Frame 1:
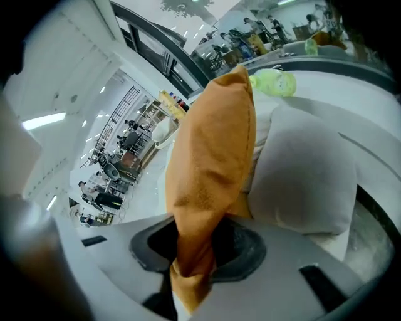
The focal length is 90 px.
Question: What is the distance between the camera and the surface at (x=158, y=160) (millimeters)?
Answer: 2106

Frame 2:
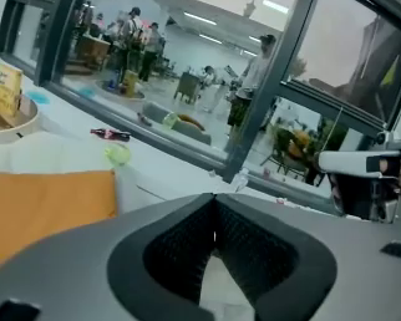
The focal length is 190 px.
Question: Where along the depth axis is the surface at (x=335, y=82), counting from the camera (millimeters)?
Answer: 920

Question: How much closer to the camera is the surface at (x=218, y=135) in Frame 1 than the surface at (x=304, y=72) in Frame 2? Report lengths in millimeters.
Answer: 853

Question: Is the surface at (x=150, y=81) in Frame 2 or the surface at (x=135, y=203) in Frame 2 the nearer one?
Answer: surface at (x=135, y=203) in Frame 2

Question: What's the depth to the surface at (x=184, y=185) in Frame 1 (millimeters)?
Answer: 76

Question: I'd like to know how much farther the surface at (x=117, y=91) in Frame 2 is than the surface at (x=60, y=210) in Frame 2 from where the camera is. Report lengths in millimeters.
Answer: 715

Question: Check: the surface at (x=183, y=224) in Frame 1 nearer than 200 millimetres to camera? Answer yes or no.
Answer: Yes.

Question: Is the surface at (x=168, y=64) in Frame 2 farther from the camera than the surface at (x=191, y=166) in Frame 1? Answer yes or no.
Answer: Yes.

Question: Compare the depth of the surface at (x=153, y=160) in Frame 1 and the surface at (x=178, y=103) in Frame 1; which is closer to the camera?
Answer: surface at (x=178, y=103) in Frame 1

